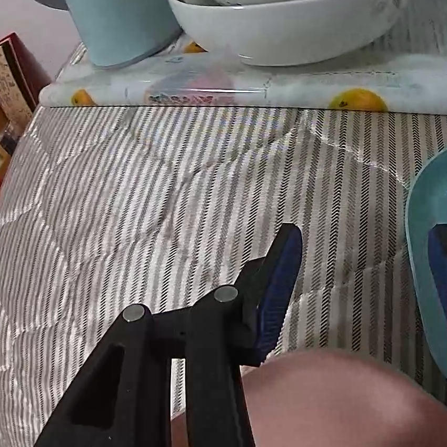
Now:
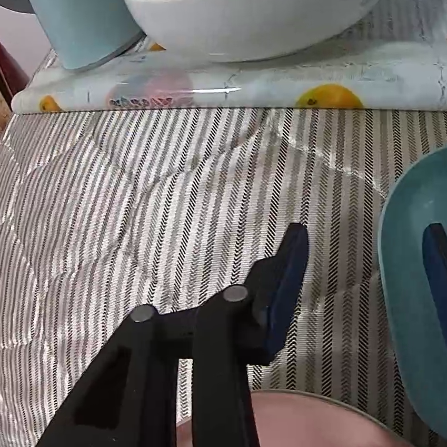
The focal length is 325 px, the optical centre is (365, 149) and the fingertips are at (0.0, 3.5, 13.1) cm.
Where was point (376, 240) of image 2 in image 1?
[400, 224]
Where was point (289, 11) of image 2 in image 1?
[326, 25]
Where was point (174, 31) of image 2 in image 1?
[218, 37]
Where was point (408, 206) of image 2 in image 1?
[428, 196]
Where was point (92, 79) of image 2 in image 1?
[130, 76]
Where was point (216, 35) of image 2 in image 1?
[258, 42]
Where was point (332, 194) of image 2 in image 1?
[361, 184]
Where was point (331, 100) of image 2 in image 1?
[360, 103]
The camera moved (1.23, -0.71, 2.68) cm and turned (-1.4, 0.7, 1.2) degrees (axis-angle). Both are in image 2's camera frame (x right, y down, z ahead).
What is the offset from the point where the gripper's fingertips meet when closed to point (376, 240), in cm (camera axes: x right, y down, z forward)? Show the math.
In image 1: (400, 224)
Lens distortion: small
Without the rotation = (400, 224) rotated by (1.4, -0.7, -1.2) degrees = (397, 215)
Parallax in y = 215 − 240 = -25 px
Pixels from centre = 215 − 149 = 66 px
Depth = (focal length × move down − pixels from centre × move ahead) / parallax = (325 × (-0.71) − 66 × 2.68) / (-25) = (-230.75 − 176.88) / (-25) = -407.63 / (-25) = 16.3 cm
Right of the camera = (x − centre x) × depth / focal length = (376 − 365) × 16.3 / 325 = 0.6 cm
Down from the camera = (y − centre y) × depth / focal length = (240 − 149) × 16.3 / 325 = 4.6 cm
Offset = (right, down, depth) − fingertips = (0.6, 4.6, 16.3) − (0.0, 3.5, 13.1) = (0.6, 1.1, 3.2) cm
Would the fingertips close on that exact spot? no
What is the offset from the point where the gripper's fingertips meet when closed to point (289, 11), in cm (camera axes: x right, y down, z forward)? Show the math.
In image 1: (326, 25)
Lens distortion: too large to triangulate
Depth ≈ 14.3 cm
Right of the camera ≈ -3.7 cm
Down from the camera ≈ -6.6 cm
Offset = (right, down, depth) − fingertips = (-3.7, -6.6, 14.3) − (0.0, 3.5, 13.1) = (-3.7, -10.1, 1.2) cm
Would the fingertips close on that exact spot? no
